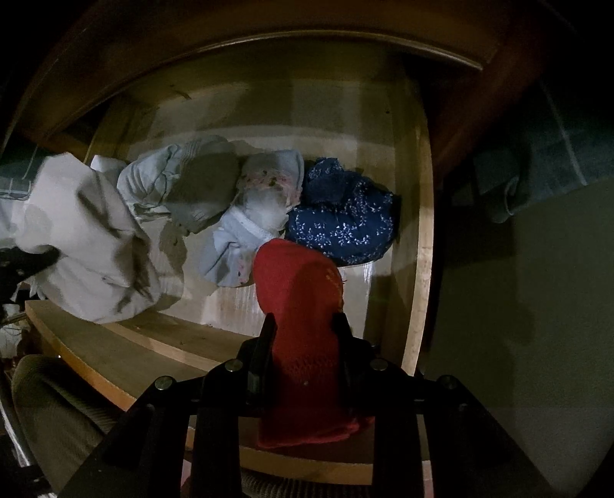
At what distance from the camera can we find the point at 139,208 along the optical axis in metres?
0.201

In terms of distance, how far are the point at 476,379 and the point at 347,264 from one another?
17.8 centimetres

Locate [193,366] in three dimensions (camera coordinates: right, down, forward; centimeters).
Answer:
(-7.7, 7.3, 13.8)

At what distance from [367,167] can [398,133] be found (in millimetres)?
44

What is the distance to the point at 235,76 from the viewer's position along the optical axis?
210mm

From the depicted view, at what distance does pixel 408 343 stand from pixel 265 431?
9.2 centimetres

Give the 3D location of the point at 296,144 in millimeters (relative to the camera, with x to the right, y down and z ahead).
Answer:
(-9, -112, 212)

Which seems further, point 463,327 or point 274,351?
point 463,327

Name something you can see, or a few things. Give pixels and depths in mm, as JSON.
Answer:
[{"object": "drawer", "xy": [416, 249], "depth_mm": 127}]

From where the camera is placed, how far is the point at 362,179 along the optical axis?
0.545 ft

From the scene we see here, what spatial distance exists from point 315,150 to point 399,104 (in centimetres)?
9.3

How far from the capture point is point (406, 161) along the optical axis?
6.19 inches

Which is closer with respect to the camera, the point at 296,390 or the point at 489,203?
the point at 296,390

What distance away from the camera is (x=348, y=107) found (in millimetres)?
208

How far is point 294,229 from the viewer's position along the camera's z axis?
17.1 cm

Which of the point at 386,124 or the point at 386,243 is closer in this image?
the point at 386,243

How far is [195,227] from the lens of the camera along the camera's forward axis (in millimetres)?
203

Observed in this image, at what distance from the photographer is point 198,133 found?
0.229 m
